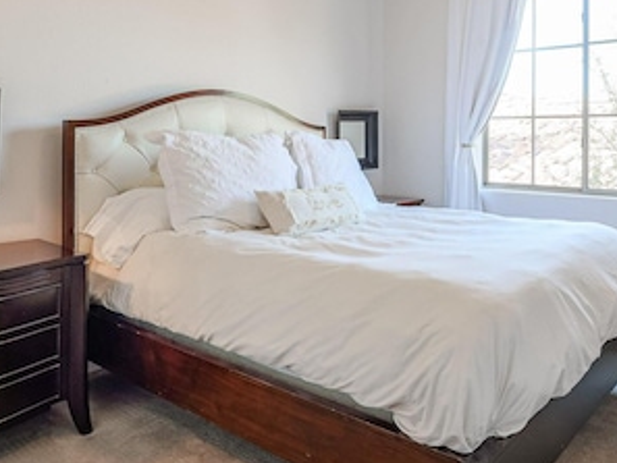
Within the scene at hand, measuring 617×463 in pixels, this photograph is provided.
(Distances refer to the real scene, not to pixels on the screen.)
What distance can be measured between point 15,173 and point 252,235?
1221 mm

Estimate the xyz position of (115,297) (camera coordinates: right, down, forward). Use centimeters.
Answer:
(-83, 27, 280)

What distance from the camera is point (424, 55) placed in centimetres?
424

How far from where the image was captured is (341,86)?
4343 mm

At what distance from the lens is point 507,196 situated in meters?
3.86

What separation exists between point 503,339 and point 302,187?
5.76ft

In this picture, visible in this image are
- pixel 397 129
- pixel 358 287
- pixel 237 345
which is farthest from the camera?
pixel 397 129

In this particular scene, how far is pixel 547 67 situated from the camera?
3.61 meters

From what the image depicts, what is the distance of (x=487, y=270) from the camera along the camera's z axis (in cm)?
178

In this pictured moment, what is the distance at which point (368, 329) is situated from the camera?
173 cm

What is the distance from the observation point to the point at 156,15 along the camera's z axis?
327cm

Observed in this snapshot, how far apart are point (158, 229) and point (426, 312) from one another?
153cm

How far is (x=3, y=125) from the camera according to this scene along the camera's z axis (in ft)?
9.40

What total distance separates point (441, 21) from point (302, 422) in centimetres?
326

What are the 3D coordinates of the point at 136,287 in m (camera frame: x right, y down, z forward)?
(-0.71, 0.22, 2.66)

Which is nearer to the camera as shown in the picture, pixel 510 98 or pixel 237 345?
pixel 237 345

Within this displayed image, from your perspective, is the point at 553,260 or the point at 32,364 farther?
the point at 32,364

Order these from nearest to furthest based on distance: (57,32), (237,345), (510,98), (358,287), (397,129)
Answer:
(358,287), (237,345), (57,32), (510,98), (397,129)

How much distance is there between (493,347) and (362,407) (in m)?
0.50

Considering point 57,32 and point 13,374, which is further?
point 57,32

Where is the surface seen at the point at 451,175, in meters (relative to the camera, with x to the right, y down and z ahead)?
(1.08, -0.42, 4.07)

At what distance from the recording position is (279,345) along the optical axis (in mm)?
1997

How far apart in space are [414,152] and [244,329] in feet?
9.00
